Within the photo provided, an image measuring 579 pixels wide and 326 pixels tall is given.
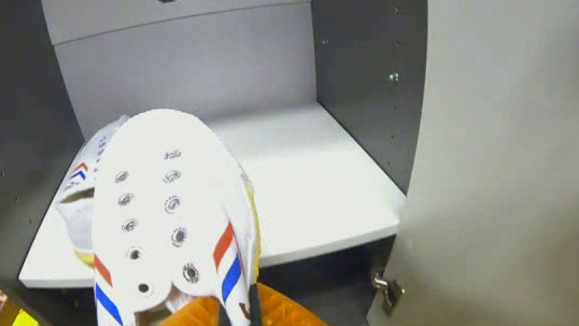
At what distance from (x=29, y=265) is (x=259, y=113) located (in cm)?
36.0

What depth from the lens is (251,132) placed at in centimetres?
43.4

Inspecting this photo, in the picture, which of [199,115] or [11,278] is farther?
[199,115]

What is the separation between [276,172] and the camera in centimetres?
35.9

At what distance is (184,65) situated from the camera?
1.418 ft

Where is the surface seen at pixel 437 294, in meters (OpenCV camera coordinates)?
(0.121, 0.120, 0.247)

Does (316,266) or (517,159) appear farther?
(316,266)

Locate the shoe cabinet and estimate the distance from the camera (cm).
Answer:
[180, 19], 39.3 cm

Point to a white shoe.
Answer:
(168, 201)

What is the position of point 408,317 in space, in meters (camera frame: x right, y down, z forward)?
(0.119, 0.171, 0.297)

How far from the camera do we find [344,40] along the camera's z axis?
1.175ft

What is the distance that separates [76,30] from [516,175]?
0.481m

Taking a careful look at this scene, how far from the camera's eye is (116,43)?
15.28 inches

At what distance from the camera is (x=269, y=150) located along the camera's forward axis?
397 mm

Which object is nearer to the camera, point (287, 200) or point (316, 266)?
point (287, 200)

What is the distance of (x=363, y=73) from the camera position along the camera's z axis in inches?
13.48

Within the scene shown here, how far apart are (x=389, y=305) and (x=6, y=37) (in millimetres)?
499

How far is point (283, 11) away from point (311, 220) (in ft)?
1.002

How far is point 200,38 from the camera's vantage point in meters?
0.415
